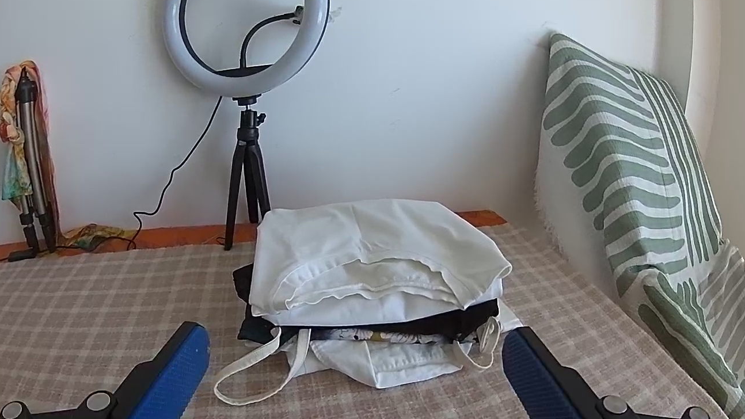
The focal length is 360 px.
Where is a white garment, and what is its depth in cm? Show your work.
Location: (391, 259)
Endpoints: (253, 272), (499, 251)
Size in the image = √((499 − 253)² + (272 − 251)²) = 247 px
Real size ≈ 24.1 cm
Depth = focal length × real size / size in the image = 360 × 24.1 / 247 = 35.1 cm
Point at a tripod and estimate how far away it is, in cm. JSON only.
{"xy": [247, 155], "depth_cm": 49.0}
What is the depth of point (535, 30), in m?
0.578
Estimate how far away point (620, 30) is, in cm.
61.8
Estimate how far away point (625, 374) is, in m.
0.300
